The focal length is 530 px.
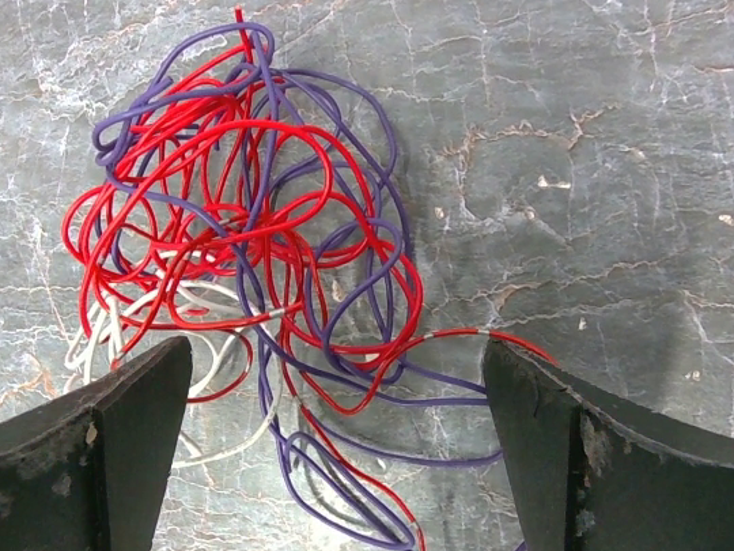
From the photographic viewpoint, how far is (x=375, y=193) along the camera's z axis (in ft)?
0.569

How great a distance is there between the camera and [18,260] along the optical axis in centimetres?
22.7

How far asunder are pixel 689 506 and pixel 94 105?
0.776 ft

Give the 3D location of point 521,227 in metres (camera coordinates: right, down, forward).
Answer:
(0.046, -0.014, 0.160)

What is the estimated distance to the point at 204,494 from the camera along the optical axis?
0.626 ft

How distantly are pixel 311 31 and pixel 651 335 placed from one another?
14.5 cm

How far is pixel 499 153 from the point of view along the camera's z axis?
0.535 feet

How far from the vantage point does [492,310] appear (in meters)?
0.161

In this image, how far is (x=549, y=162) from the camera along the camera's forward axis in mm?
159

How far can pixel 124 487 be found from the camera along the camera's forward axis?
10.2 cm

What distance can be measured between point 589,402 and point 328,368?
96 mm

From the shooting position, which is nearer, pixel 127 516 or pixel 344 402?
pixel 127 516

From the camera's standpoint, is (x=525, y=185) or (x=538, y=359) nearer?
(x=538, y=359)

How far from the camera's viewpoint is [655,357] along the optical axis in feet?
0.483

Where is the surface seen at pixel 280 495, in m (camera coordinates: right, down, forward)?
(-0.030, 0.076, 0.181)

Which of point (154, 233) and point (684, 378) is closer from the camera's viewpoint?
point (684, 378)

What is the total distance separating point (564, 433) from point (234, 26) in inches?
5.52

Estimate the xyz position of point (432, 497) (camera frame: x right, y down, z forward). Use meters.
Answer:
(0.020, 0.069, 0.164)

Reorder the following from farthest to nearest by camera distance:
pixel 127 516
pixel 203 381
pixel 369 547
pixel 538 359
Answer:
pixel 203 381
pixel 369 547
pixel 538 359
pixel 127 516

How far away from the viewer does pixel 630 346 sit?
0.149 m

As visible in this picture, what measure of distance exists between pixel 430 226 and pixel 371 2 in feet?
0.259

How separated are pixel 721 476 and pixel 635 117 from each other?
119mm

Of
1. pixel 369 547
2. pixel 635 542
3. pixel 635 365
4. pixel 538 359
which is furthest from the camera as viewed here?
pixel 369 547
